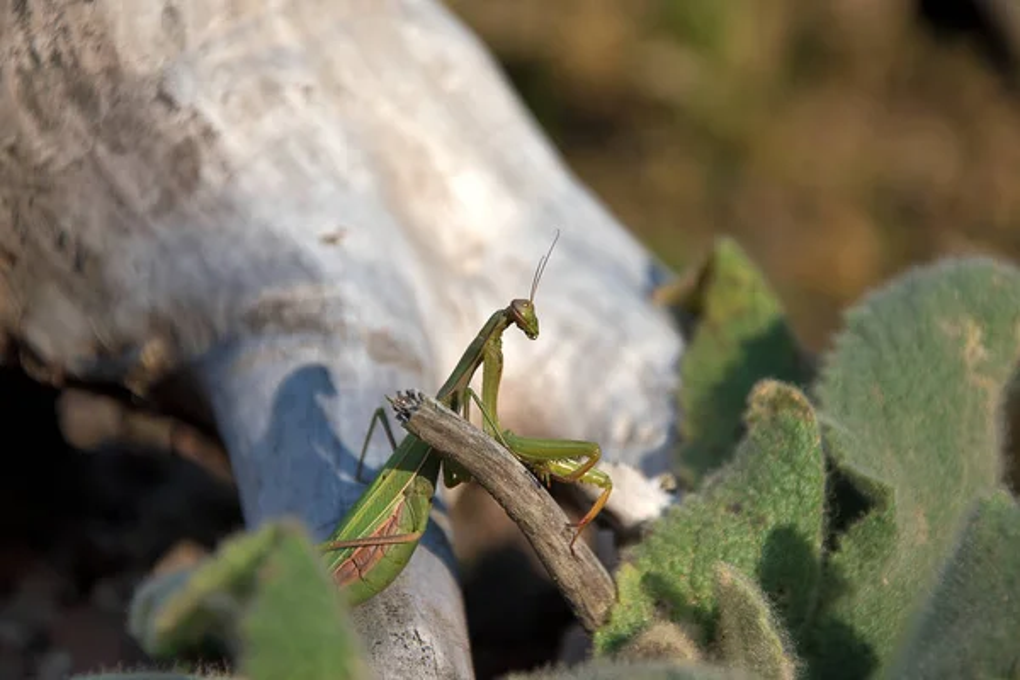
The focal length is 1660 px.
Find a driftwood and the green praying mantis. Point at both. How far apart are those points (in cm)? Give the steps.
Driftwood: at (515, 502), depth ≈ 25.5 cm
Green praying mantis: at (419, 464), depth ≈ 27.1 cm
Gap across the image ≈ 1.6 cm
Depth gap = 27.1 - 25.5 = 1.6 cm
Distance = √(gap across the image² + depth gap²) = √(1.6² + 1.6²) = 2.3 cm
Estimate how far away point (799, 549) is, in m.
0.264
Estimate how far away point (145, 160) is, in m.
0.327
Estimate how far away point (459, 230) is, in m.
0.361
